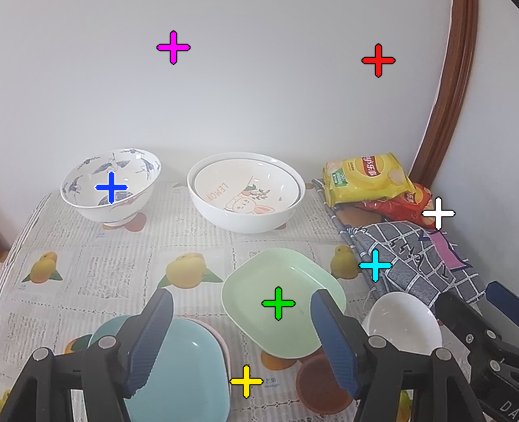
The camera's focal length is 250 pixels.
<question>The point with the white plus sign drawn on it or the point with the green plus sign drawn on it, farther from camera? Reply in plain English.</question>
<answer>The more distant is the point with the white plus sign drawn on it.</answer>
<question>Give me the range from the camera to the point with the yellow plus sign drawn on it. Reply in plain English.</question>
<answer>Somewhere near 22.3 centimetres.</answer>
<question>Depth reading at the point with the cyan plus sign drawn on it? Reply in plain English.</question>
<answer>I'd estimate 34.3 centimetres.</answer>
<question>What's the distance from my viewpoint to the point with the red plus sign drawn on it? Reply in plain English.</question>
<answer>About 42.2 centimetres.</answer>
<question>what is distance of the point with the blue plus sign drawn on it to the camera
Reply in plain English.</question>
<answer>40.9 centimetres.</answer>
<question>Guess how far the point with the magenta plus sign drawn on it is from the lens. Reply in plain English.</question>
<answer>Depth: 34.5 centimetres.</answer>
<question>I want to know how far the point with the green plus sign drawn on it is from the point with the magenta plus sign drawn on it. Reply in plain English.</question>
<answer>Around 44.5 centimetres, point to point.</answer>
